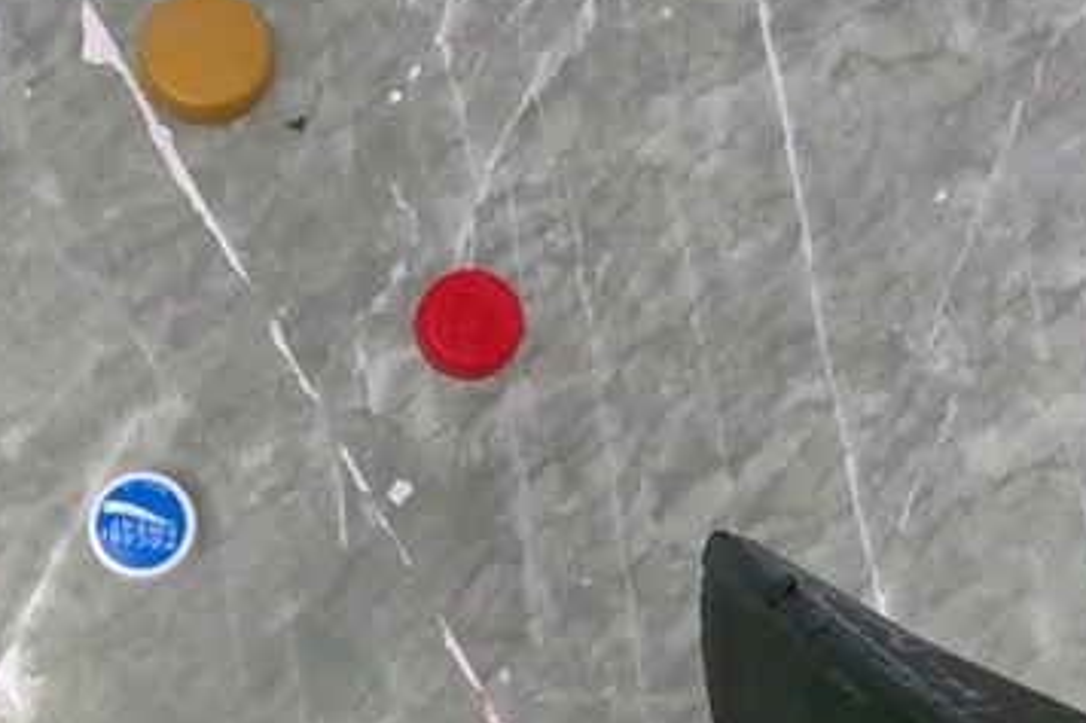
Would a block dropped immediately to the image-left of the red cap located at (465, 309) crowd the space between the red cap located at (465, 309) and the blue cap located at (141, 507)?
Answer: yes
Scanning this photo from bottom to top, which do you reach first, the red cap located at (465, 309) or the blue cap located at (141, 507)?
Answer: the blue cap
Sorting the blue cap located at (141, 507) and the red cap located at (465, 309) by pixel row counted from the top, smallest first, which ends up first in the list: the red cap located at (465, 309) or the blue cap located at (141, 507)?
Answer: the red cap
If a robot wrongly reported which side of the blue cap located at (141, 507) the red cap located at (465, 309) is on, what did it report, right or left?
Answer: left
